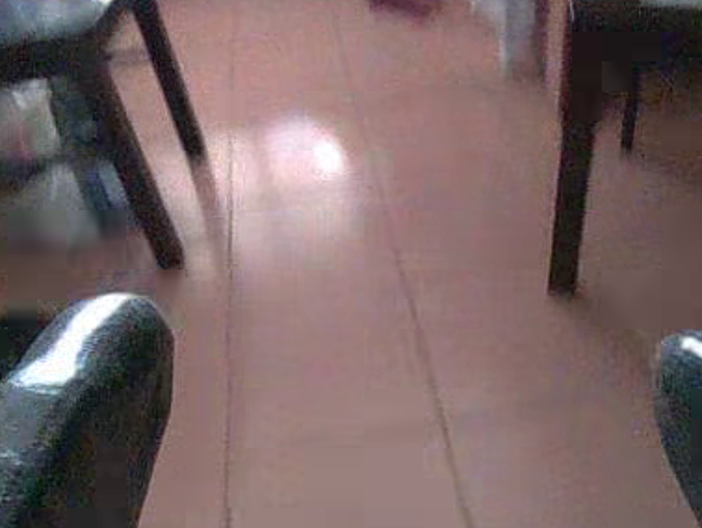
[INFO] more remote of point (513,25) and point (695,501): point (513,25)
[INFO] point (253,460) depth from viewpoint: 92.7 cm
[INFO] point (550,279) z-depth: 108.1 cm
[INFO] farther target (point (426,411), point (190,248)): point (190,248)
[INFO] point (403,350) observed depth: 103.6 cm
